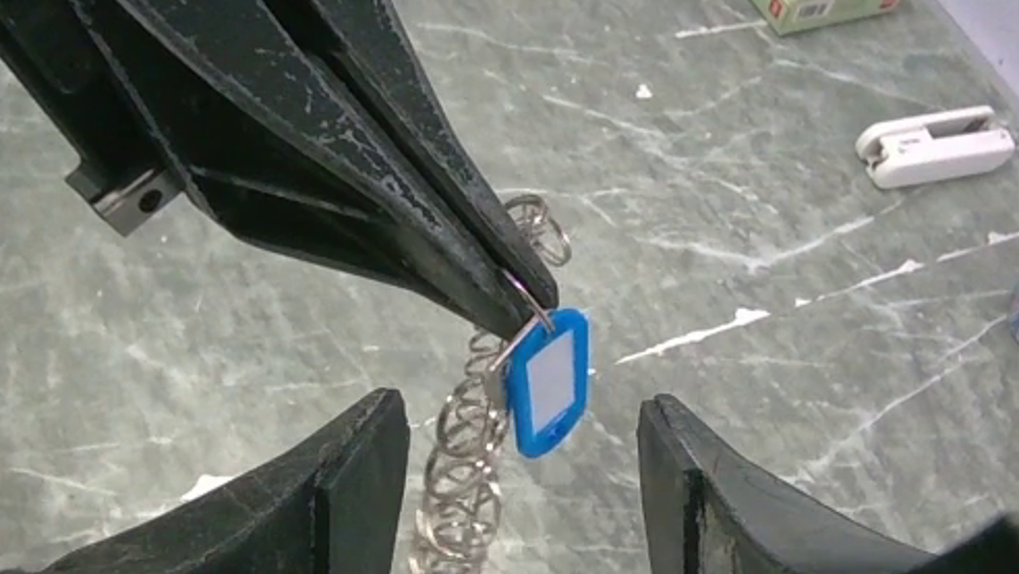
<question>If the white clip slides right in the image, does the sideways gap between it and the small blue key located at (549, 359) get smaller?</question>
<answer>no</answer>
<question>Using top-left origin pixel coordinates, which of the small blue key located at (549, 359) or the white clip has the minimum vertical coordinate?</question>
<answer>the white clip</answer>
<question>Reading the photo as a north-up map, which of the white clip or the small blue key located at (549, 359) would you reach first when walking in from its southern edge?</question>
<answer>the small blue key</answer>
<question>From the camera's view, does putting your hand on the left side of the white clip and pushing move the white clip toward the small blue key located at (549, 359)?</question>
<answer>no</answer>
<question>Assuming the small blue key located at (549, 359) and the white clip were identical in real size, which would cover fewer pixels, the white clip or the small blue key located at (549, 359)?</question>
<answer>the white clip</answer>
